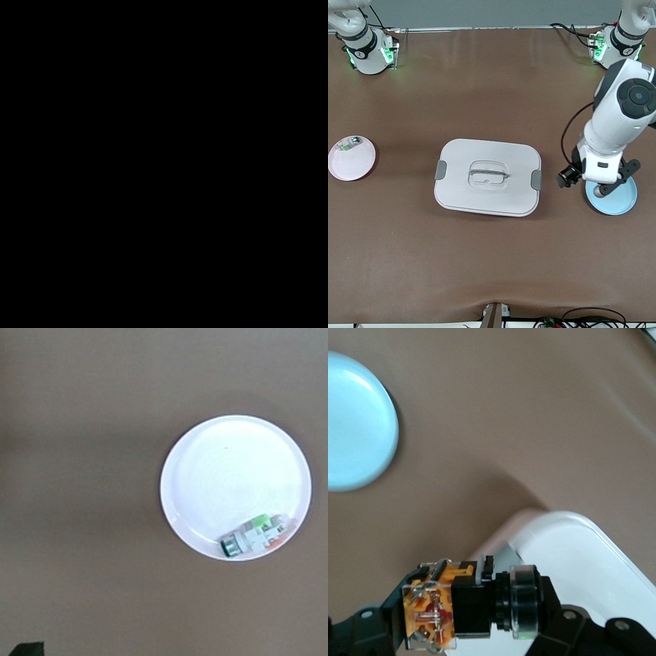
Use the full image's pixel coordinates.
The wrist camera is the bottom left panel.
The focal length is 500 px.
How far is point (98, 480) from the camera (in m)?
0.626
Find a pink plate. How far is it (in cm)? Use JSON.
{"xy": [223, 467], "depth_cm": 62.1}
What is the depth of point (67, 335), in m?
0.589
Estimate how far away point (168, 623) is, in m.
0.668
